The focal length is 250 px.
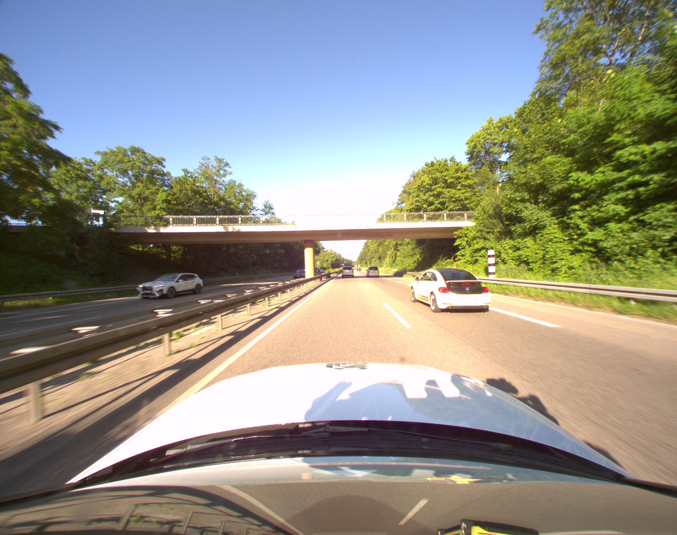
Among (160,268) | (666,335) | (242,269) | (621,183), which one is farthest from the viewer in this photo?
(242,269)

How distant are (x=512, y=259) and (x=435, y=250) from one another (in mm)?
16696

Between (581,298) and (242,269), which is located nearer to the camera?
(581,298)

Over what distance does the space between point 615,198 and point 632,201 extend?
1.86 ft

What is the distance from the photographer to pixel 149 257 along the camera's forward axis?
32.9 metres

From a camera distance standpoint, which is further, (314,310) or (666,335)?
(314,310)

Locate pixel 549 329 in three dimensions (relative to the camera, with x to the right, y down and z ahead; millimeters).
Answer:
(4845, 1478, 5944)

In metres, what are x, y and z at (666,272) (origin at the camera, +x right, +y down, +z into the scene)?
(11.06, 0.21, 8.66)

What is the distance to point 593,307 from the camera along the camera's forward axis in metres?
8.40

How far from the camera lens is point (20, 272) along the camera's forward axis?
1617 centimetres

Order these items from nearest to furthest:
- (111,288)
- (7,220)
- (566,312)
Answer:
(566,312), (7,220), (111,288)

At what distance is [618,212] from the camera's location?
1076 cm

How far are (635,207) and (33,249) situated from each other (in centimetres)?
3867

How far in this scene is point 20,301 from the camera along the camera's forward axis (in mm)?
14044

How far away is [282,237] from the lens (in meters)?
27.4

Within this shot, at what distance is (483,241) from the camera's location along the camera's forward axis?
21680mm

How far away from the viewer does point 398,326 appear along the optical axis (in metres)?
6.40

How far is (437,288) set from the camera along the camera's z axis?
8318 mm

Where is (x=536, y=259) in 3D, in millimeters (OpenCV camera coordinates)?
(11501, -360, 15055)

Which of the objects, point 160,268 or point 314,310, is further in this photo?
point 160,268

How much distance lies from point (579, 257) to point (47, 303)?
28.3 meters

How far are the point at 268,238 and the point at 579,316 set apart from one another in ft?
82.7

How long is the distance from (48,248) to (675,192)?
3444 cm
